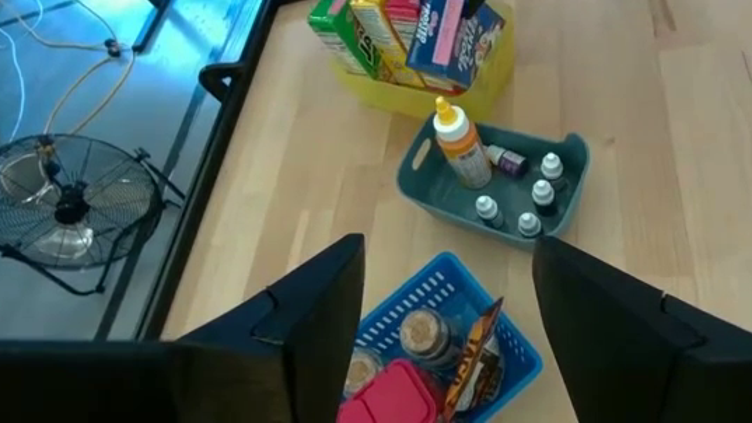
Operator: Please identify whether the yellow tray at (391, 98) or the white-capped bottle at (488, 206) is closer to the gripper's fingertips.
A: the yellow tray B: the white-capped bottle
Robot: B: the white-capped bottle
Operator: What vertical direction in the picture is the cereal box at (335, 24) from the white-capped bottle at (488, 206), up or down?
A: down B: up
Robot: B: up
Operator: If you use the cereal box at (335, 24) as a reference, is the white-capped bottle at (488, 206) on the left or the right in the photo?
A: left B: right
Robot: B: right
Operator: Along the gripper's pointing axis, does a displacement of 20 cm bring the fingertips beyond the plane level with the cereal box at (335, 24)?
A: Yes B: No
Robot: B: No
